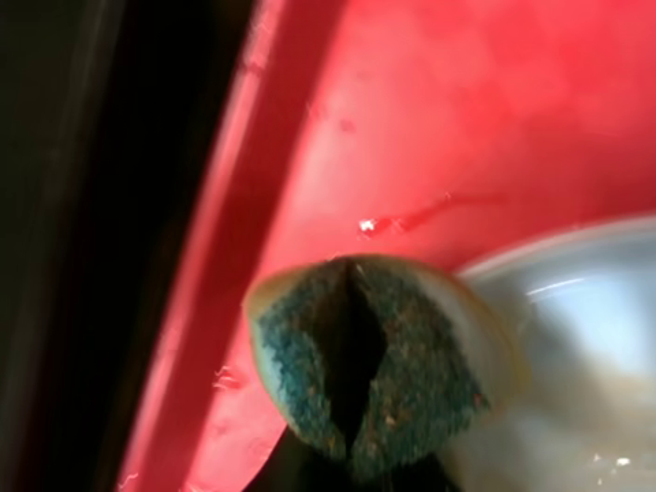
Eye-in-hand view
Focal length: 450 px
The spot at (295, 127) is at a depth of 117 millimeters.
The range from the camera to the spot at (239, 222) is 119 millimeters.
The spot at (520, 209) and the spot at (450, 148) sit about 22 millimeters from each other.
